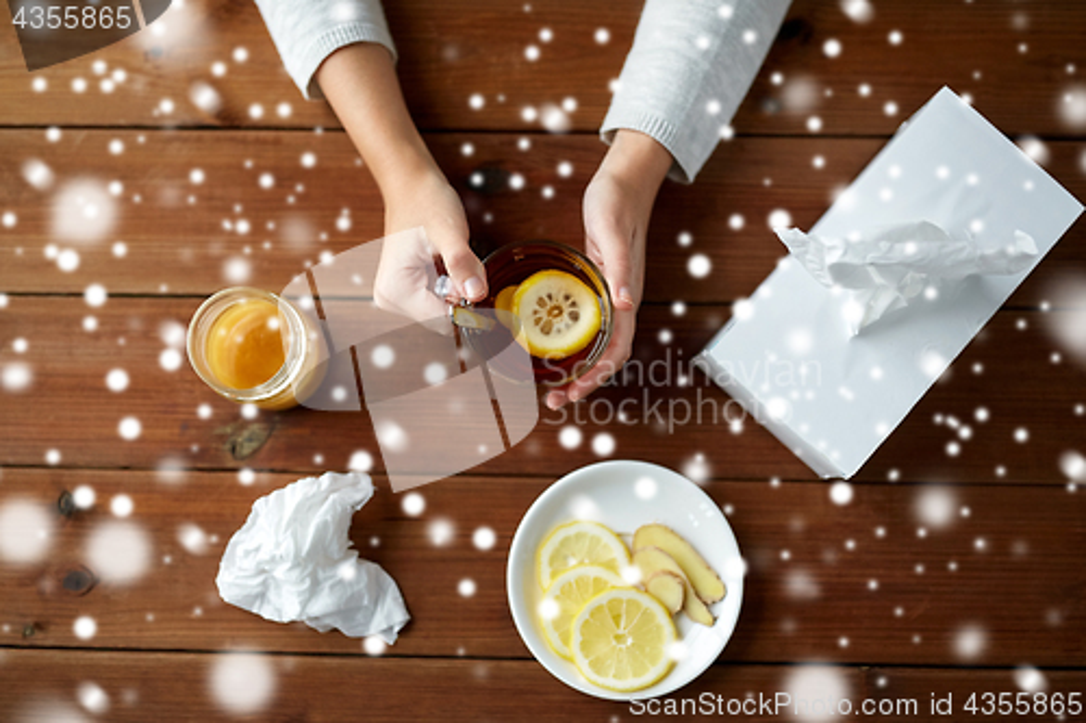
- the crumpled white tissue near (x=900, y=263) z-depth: 524 mm.
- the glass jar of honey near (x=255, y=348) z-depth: 572 mm.
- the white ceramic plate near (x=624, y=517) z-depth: 582 mm.
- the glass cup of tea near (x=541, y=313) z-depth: 520 mm.
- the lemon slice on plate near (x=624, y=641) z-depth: 558 mm.
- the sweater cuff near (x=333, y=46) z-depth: 569 mm.
